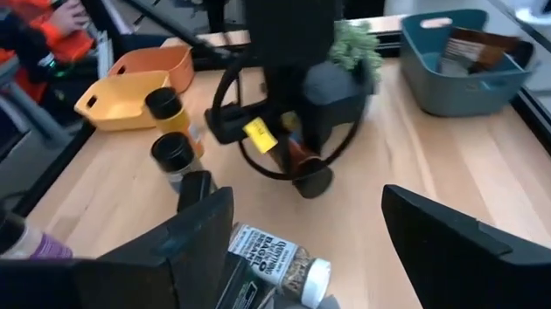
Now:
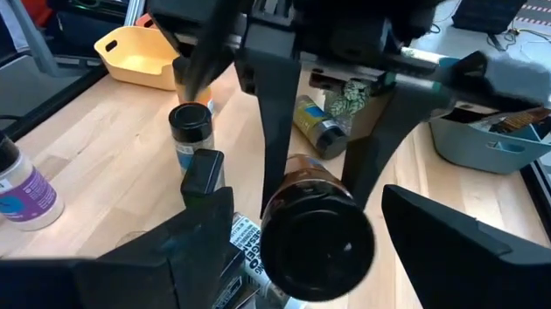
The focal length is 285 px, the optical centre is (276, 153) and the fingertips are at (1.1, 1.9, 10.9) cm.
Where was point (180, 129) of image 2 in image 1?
[165, 160]
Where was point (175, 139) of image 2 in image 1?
[163, 170]
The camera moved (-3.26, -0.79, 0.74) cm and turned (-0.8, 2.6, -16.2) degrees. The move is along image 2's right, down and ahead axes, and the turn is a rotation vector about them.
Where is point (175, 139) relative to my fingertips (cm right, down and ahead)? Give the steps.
In image 1: (163, 170)
Lens distortion: small
With the camera's turn undone = (163, 170) rotated by (0.8, -2.6, 16.2) degrees = (148, 132)
Shift in x = 148 - 175 = -27 px
Pixels from centre = 148 - 276 = -128 px
Depth = (focal length * move right - pixels from centre * move ahead) / shift = (285 * (-3.26) - (-128) * 0.74) / (-27) = (-929.1 - (-94.72)) / (-27) = -834.38 / (-27) = 30.9 cm
Right of the camera: about -11.1 cm
Down from the camera: about -1.5 cm
From the fingertips = (right, down, depth) - fingertips = (-11.1, -1.5, 30.9) - (1.1, 1.9, 10.9) = (-12.2, -3.4, 20.0) cm
Would closing now pinch that exact spot? no
